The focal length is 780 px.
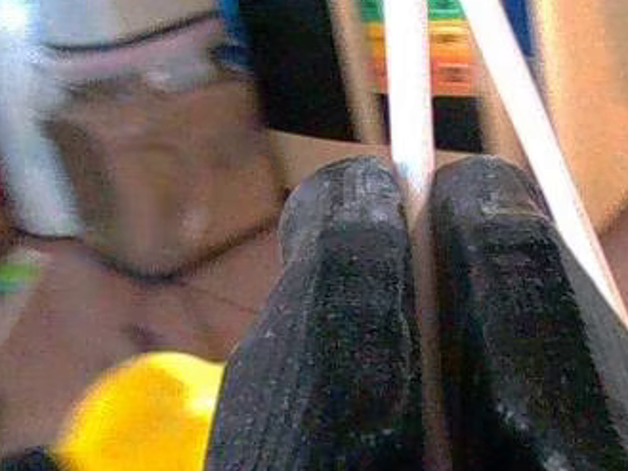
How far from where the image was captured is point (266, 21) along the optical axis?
0.446 m

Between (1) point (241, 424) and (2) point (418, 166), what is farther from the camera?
(2) point (418, 166)

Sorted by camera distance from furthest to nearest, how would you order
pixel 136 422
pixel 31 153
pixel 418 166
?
pixel 31 153 > pixel 136 422 > pixel 418 166

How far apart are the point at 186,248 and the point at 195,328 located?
0.061 m

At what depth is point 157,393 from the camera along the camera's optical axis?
291 mm

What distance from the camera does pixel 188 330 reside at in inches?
16.56

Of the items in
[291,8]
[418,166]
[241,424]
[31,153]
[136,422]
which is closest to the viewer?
[241,424]

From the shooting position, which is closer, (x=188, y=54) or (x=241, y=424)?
(x=241, y=424)

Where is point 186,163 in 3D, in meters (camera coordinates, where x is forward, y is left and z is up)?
(0.448, 0.074, 0.043)

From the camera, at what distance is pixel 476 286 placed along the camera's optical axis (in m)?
0.069

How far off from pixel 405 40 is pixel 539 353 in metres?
0.053

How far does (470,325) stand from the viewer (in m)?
0.068

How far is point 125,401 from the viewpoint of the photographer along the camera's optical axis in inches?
11.36

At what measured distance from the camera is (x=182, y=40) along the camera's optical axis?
0.437 metres

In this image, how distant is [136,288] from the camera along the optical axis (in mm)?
478

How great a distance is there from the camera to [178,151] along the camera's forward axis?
0.442 metres

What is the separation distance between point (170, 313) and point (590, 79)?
25.7 centimetres

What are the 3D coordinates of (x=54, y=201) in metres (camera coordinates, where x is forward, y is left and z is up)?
(0.552, 0.183, 0.026)

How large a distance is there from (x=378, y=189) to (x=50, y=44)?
442mm

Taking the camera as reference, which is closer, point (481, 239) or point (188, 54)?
point (481, 239)

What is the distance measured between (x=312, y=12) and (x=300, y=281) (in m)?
0.368

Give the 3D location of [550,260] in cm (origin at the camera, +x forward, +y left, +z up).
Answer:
(7.0, -2.2, -0.2)

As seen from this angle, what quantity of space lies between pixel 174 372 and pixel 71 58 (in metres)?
0.236
